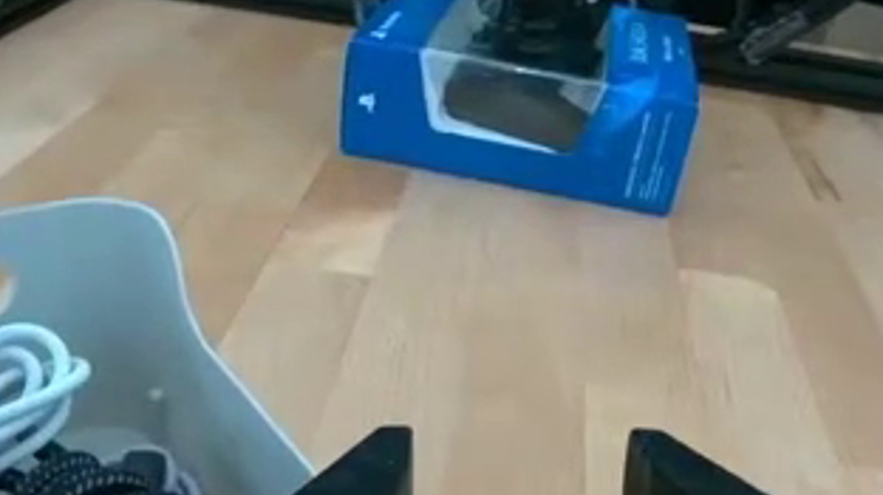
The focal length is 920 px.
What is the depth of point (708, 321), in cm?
42.7
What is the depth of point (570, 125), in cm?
50.1
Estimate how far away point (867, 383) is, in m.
0.400
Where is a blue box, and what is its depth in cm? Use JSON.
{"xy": [575, 134], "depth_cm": 50.2}
